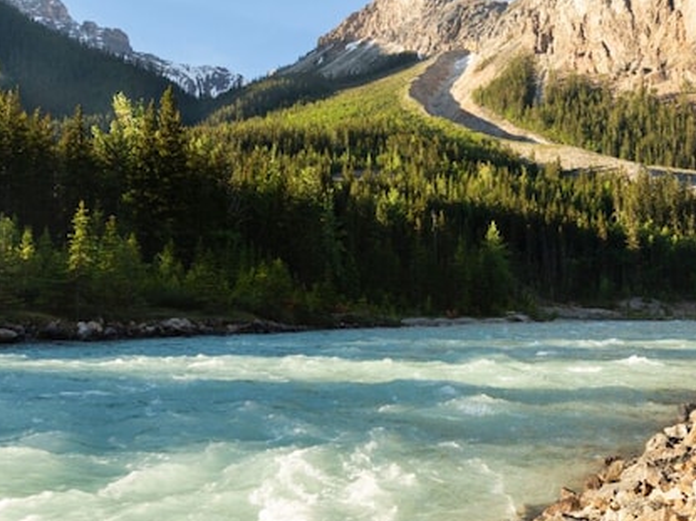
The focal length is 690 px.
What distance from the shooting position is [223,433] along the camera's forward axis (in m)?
18.5

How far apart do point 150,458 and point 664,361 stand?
32.7 metres

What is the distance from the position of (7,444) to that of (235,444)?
18.2ft

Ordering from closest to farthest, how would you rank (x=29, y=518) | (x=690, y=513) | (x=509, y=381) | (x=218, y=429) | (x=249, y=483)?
1. (x=690, y=513)
2. (x=29, y=518)
3. (x=249, y=483)
4. (x=218, y=429)
5. (x=509, y=381)

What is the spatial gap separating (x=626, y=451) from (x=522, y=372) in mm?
14248

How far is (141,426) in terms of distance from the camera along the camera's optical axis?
747 inches

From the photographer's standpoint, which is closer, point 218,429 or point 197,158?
point 218,429

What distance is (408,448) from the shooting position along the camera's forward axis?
17.5m

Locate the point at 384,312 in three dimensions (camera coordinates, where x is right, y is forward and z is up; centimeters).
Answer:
(370, 7899, -571)

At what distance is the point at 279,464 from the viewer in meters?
15.6

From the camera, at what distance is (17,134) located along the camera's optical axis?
223 feet

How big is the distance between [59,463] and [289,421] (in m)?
7.19

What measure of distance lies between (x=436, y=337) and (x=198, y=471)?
41869 mm

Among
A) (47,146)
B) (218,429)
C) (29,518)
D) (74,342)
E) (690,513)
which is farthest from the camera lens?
(47,146)

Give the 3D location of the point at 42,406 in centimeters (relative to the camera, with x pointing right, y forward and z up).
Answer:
(-972, 2098, -463)

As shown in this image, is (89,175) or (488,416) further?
(89,175)

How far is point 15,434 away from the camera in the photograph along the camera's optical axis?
55.8ft

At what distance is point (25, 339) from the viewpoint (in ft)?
145

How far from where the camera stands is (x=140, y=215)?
68980 millimetres

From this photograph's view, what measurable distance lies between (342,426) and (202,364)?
1485 centimetres

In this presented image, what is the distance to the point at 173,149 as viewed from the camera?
231ft

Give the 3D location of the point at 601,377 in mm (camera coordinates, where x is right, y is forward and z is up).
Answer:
(10615, 31751, -4968)

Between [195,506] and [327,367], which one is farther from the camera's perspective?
[327,367]
